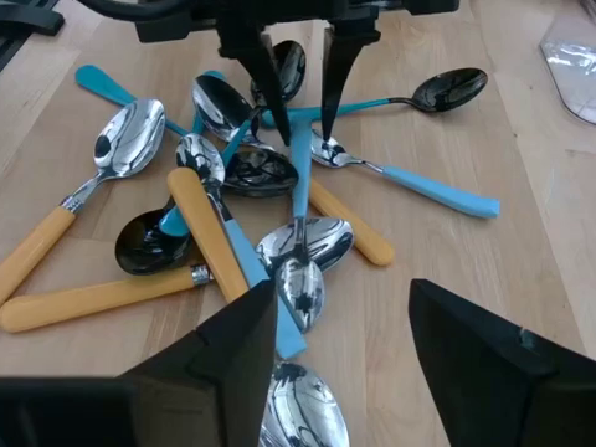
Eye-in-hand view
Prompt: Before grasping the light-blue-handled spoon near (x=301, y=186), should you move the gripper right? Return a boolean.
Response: false

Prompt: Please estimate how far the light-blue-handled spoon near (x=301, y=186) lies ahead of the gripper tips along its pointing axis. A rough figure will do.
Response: 0.16 m

